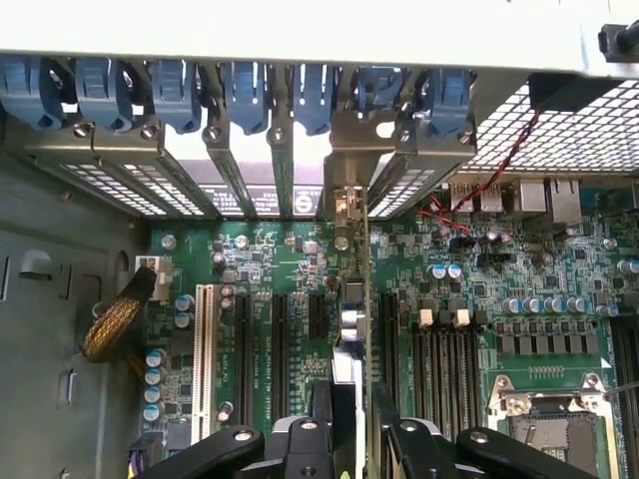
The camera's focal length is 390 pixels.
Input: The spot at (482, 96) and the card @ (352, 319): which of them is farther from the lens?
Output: card @ (352, 319)
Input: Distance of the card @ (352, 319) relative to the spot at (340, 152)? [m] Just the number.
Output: 0.069
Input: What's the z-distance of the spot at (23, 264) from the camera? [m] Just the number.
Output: 0.131
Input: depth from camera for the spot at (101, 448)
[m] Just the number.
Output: 0.182
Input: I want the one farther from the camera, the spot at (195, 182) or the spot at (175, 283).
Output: spot at (175, 283)
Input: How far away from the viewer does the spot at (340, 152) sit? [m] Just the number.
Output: 0.128
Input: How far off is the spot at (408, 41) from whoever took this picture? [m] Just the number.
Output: 0.087
